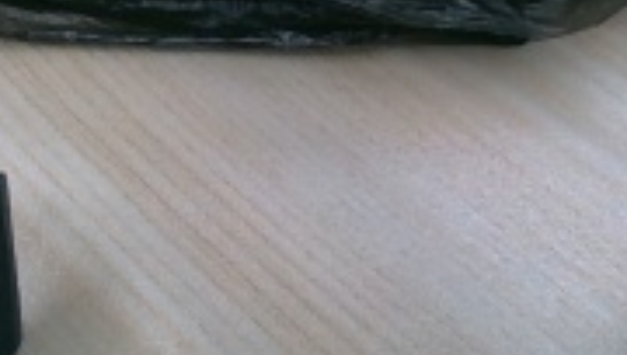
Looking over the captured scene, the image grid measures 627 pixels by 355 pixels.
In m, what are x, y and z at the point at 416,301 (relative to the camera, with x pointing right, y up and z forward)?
(0.013, -0.016, 0.099)

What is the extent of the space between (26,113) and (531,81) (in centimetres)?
7.7

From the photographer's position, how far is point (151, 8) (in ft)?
0.381

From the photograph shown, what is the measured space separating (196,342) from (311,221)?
2.2 cm

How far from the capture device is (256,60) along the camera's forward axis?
0.385 ft

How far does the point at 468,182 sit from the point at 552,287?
1.8 centimetres

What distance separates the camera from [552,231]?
0.103 metres

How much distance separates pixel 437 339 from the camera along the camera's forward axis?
3.81 inches

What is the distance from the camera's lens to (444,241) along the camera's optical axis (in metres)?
0.102

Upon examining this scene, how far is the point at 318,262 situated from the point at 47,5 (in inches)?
2.30

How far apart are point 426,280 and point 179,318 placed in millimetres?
32

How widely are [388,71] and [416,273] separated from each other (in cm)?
3.3

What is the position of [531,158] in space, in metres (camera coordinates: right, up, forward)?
(0.031, 0.003, 0.107)

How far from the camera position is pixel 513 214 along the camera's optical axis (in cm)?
10.4

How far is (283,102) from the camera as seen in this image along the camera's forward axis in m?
0.114

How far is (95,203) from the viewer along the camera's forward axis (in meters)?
0.105

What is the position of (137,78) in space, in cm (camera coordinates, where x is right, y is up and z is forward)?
(-2.7, 1.5, 11.6)

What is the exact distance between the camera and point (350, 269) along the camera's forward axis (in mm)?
101
